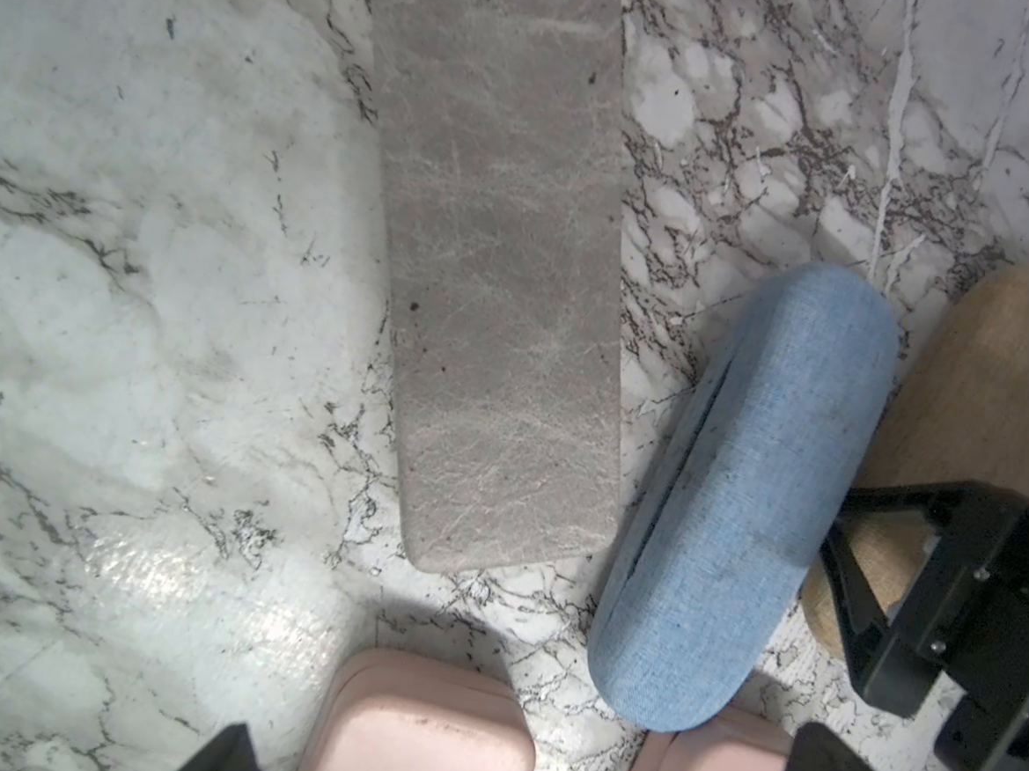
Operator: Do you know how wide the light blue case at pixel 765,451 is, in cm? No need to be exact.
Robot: about 6 centimeters
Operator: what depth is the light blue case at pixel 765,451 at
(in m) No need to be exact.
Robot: about 0.18 meters
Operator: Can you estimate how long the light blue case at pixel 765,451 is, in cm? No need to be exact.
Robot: about 15 centimeters
